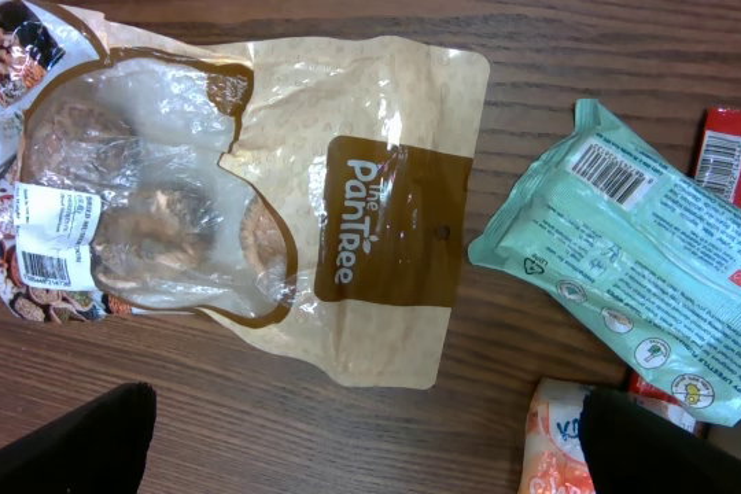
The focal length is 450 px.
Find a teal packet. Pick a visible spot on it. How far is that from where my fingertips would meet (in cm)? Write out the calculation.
Where the fingertips would meet: pixel (368, 408), depth ≈ 9.5 cm
Teal packet: pixel (682, 280), depth ≈ 16.5 cm
Forward = object depth - fingertip depth = 16.5 - 9.5 = 7.0 cm
Right of the fingertips ≈ 11.8 cm
Down from the fingertips ≈ -2.1 cm
Straight-line distance = √(forward² + right² + down²) = √(7.0² + 11.8² + (-2.1)²) = 13.9 cm
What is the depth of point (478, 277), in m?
0.206
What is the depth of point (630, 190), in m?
0.170
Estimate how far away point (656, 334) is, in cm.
16.8
